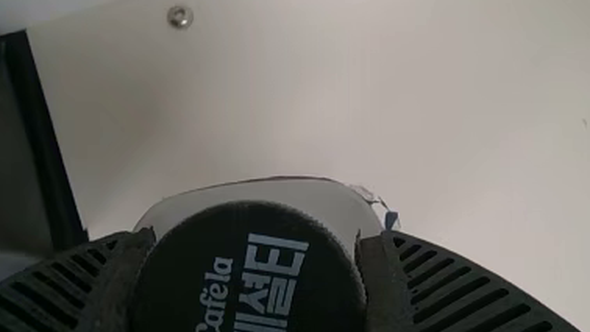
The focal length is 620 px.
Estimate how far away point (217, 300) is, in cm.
9.2
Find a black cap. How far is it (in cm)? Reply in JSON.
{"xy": [248, 301], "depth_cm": 9.2}
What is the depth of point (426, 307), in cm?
9.2
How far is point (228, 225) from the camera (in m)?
0.093
